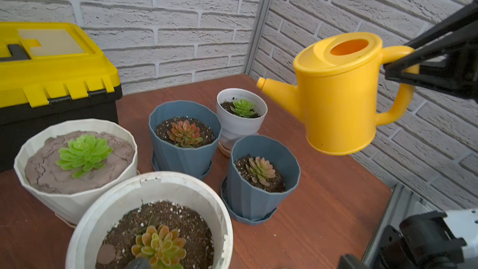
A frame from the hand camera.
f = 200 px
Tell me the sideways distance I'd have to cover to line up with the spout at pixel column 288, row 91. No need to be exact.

right by 6 cm

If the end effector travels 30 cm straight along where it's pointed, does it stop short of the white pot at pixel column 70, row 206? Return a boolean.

false

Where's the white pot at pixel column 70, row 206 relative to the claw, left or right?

left

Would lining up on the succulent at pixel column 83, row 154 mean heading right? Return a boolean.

false

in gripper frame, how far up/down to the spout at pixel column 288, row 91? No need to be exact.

up by 3 cm

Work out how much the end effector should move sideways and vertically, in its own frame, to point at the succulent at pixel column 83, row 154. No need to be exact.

left by 23 cm and down by 5 cm

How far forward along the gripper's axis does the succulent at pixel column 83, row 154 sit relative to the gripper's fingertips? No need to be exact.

about 19 cm

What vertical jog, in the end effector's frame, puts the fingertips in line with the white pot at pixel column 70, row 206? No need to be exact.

down by 9 cm

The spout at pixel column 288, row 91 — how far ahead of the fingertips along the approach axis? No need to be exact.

about 22 cm

